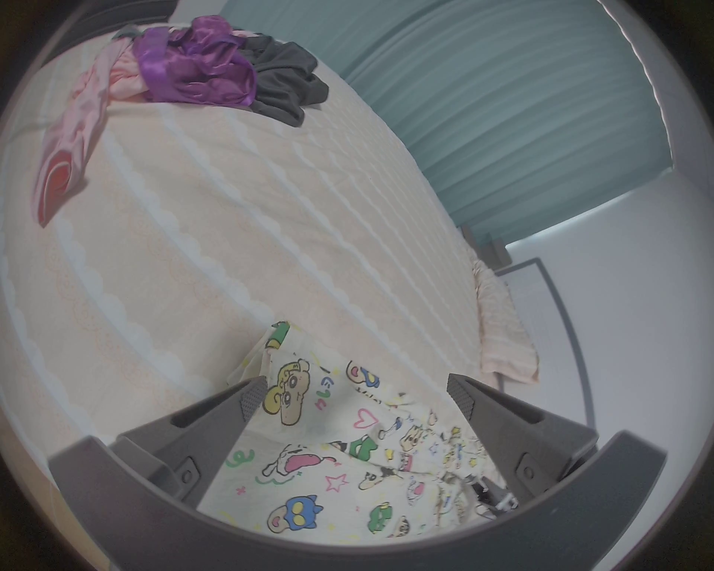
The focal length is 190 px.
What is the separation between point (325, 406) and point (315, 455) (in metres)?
0.04

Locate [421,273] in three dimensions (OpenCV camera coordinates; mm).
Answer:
(152, -29, 432)

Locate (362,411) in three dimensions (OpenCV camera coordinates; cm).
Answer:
(0.5, 11.7, 16.0)

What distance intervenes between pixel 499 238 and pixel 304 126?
174.8cm

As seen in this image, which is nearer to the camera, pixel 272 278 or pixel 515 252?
pixel 272 278

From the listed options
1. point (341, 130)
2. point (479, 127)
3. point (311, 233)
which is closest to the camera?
point (311, 233)

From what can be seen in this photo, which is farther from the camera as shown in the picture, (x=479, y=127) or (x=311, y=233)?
(x=479, y=127)

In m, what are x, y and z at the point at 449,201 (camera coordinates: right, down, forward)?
(0.722, -0.653, 1.328)

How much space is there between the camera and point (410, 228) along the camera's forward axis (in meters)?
0.48

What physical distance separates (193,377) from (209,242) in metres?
0.11

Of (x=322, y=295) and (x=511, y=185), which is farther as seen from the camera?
(x=511, y=185)

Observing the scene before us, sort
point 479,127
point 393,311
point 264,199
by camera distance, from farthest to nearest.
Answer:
point 479,127 > point 393,311 > point 264,199

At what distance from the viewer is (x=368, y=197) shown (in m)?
0.37

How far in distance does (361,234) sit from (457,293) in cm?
47.3

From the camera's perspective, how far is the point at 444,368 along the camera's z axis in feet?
1.22

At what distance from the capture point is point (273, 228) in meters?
0.19

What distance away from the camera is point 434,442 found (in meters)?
0.23

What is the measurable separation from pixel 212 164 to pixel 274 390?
8.95 inches

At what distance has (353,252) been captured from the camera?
0.28 meters

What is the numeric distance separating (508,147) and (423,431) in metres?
1.62

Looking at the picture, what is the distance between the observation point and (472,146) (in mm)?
991

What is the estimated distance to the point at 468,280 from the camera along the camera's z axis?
0.82 m

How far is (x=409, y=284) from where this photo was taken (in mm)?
370
